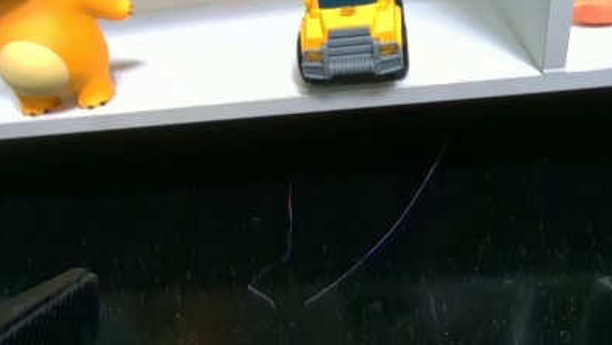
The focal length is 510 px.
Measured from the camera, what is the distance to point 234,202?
0.382 metres

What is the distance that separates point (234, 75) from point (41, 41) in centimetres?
11.5

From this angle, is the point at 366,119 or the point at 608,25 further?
the point at 366,119

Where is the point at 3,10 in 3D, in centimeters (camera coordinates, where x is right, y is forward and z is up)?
(-17.3, 28.6, 9.3)

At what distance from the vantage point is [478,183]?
0.359m

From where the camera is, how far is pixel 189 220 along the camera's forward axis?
0.370 metres

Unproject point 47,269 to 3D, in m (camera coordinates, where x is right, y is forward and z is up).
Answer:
(-0.178, 0.351, -0.066)

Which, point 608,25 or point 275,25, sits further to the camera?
point 275,25

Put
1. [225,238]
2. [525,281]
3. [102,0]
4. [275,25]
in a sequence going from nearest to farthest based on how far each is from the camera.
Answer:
[525,281]
[102,0]
[225,238]
[275,25]

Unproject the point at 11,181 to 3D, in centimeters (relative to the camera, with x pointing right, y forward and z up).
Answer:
(-26.3, 45.3, -0.8)

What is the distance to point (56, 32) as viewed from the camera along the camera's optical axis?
29.6cm

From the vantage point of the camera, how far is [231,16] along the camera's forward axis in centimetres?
43.1

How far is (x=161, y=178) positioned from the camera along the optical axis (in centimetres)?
42.1

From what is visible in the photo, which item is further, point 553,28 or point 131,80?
point 131,80

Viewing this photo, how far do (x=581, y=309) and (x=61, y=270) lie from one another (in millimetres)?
321

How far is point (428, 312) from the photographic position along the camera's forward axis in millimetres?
277

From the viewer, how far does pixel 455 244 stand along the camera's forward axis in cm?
31.5

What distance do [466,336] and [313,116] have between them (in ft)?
0.841

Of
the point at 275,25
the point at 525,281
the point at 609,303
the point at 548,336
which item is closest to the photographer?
the point at 609,303

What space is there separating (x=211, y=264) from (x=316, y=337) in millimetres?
93

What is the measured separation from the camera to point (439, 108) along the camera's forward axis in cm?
44.7

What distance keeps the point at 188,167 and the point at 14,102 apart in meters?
0.136

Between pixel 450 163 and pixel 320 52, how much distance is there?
162 mm
